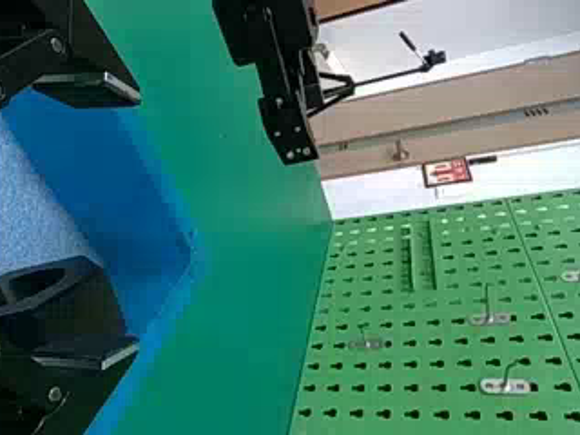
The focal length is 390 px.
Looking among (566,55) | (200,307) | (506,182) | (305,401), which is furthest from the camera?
(566,55)

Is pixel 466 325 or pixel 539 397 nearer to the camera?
pixel 539 397

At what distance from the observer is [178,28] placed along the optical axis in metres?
0.626

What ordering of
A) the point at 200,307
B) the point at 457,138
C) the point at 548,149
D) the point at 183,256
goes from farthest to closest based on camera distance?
the point at 457,138 > the point at 548,149 > the point at 200,307 > the point at 183,256

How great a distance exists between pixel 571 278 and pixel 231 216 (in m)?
0.712

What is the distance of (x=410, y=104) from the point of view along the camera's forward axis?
8.780ft

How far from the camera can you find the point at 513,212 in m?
0.994

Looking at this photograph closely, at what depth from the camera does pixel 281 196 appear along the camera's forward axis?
0.893 meters

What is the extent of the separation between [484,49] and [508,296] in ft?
10.534

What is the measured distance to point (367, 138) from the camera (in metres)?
2.443

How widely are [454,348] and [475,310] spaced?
10.8cm

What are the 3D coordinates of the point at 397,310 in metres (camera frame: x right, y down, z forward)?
(0.242, 0.209, 0.861)

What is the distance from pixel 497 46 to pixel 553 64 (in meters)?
0.852

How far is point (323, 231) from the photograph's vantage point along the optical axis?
3.728 ft

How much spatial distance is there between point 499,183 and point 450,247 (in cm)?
71.9

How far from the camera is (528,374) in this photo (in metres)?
0.653

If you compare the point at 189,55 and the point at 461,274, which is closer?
the point at 189,55

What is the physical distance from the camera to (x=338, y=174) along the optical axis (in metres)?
2.043

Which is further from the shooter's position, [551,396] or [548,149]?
[548,149]

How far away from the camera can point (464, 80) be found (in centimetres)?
273.2

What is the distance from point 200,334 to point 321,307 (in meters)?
0.471

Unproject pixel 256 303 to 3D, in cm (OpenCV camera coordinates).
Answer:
(-5.7, 14.9, 68.0)

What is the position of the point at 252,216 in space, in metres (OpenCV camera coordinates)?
(-0.067, -0.002, 0.736)
